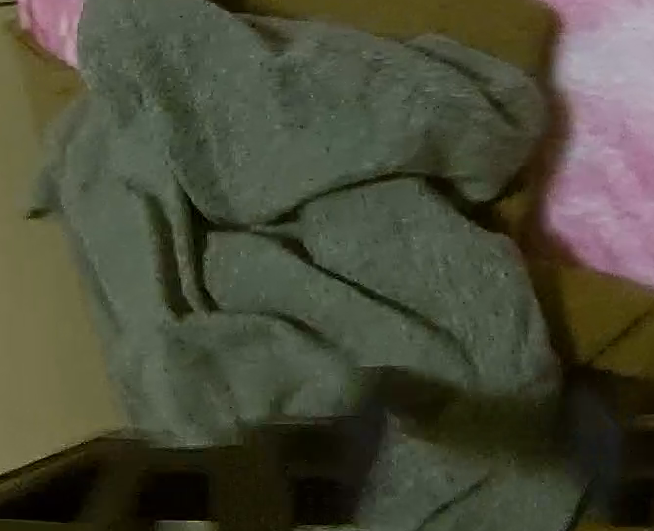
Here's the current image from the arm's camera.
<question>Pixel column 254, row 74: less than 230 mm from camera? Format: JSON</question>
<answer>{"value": true}</answer>
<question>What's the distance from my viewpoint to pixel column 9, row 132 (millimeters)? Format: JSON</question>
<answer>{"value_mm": 1166}</answer>
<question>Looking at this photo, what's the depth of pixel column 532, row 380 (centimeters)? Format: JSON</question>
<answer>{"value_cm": 16}</answer>
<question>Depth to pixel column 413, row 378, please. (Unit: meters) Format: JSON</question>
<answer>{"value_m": 0.17}</answer>
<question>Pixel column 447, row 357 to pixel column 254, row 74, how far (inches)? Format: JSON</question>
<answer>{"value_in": 3}</answer>
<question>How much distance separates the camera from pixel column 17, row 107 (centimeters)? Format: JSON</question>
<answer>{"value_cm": 118}</answer>
